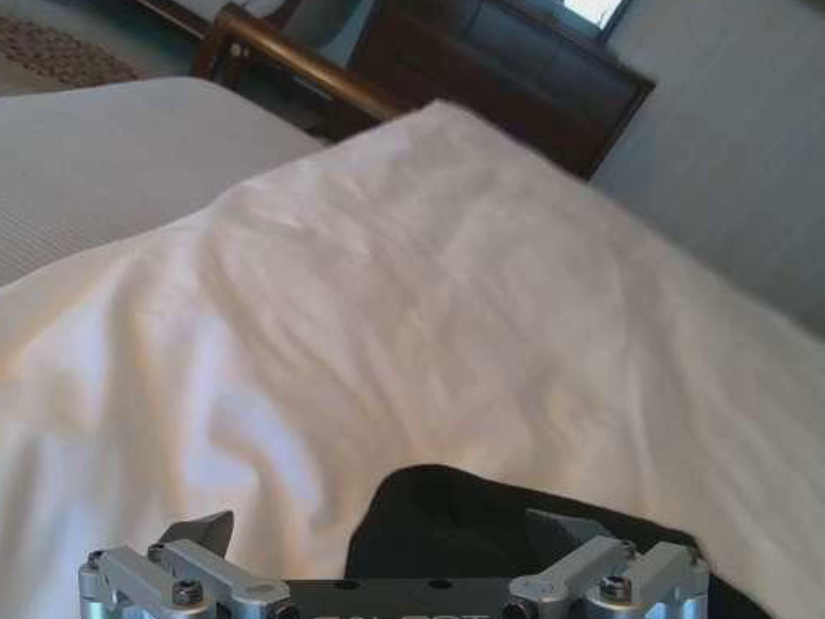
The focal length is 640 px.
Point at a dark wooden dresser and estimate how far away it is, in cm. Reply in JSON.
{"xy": [443, 38], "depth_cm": 247.6}
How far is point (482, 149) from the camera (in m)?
1.132
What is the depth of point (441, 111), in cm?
123.6
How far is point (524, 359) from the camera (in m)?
0.537
